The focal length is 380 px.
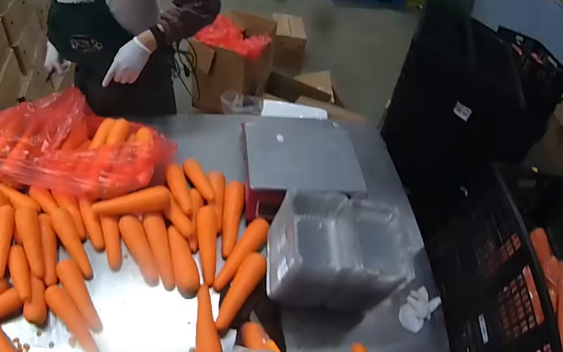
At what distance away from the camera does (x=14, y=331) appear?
580 millimetres

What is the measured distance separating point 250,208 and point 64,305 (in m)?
0.473

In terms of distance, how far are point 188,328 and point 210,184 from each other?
353 millimetres

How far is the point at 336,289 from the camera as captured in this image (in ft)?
2.277

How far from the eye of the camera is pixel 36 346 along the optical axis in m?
0.584

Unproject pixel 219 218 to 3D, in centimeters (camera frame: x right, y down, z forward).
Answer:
(-14.2, 9.7, 84.6)

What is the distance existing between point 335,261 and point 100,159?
59.5 centimetres

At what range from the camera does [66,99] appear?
0.848 metres

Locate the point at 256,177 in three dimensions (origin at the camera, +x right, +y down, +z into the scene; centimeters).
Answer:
(-5.8, 0.4, 86.3)

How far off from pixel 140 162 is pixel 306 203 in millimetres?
390

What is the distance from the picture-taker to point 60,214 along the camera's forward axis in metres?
0.742

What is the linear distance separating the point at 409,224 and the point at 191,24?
2.604ft

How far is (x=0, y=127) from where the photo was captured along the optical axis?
780 millimetres

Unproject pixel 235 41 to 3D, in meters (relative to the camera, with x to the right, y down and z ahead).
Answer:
(-0.231, -0.785, 2.102)

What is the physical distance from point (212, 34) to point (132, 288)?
165.4 cm

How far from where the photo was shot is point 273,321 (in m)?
0.751

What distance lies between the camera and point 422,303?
2.769ft

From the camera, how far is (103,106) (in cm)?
100.9
